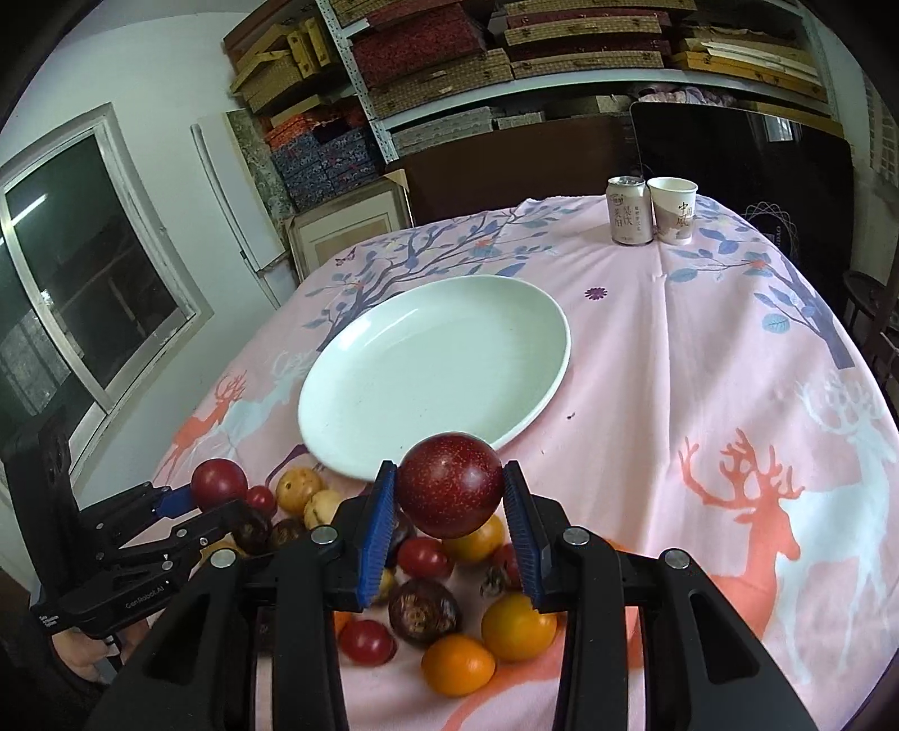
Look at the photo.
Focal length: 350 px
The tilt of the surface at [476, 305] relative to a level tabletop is 30°.
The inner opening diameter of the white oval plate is 243 mm.
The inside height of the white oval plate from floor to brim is 29 mm.
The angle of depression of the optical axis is 38°.
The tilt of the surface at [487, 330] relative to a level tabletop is 8°.
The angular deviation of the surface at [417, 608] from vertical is 75°.
